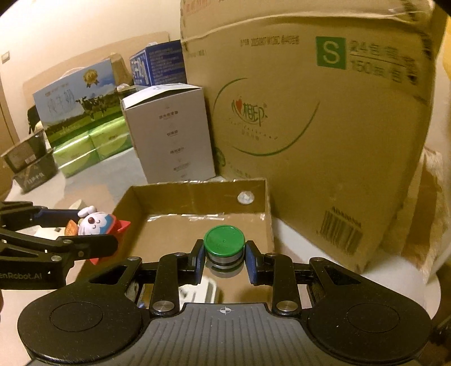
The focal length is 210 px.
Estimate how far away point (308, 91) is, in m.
0.169
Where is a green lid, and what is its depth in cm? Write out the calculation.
Pixel: (224, 240)
Opposite edges: (203, 241), (244, 241)
Apparent span = 244 - 203 = 41 px
True span ≈ 2.6 cm
Distance = focal length * true span / apparent span = 210 * 2.6 / 41 = 13.3 cm
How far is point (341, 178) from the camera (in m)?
0.185
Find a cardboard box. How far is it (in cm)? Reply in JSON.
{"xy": [166, 117], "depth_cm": 31.1}
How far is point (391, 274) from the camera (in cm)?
20.0
